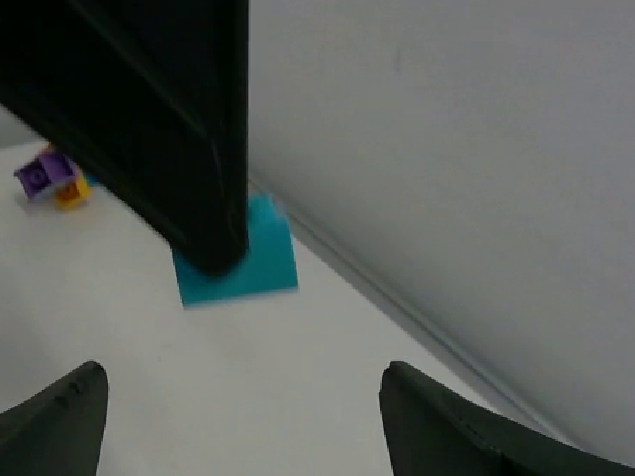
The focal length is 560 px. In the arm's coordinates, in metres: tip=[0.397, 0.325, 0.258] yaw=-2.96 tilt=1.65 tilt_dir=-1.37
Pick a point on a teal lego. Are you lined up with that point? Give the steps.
Teal lego: pixel (244, 266)
Where the gripper would land if it went straight down: below the image
Offset right in the image ≈ -0.005 m
Offset up in the image ≈ 0.017 m
Image right, in the arm's axes = (cos(yaw), sin(yaw)) = (cos(-2.96), sin(-2.96)) = (-0.984, -0.181)
Image up, in the arm's axes = (-sin(yaw), cos(yaw)) = (0.181, -0.984)
Move = offset right × image right + offset up × image up = -0.005 × (-0.984, -0.181) + 0.017 × (0.181, -0.984) = (0.008, -0.016) m
Target = tip + move = (0.397, 0.325) + (0.008, -0.016) = (0.405, 0.309) m
Distance to move = √(0.008² + (-0.016)²) = 0.018 m
Lined up (within 0.02 m)? 0.018 < 0.02, so yes
